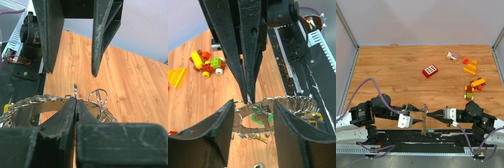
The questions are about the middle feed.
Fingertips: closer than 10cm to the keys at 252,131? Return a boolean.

True

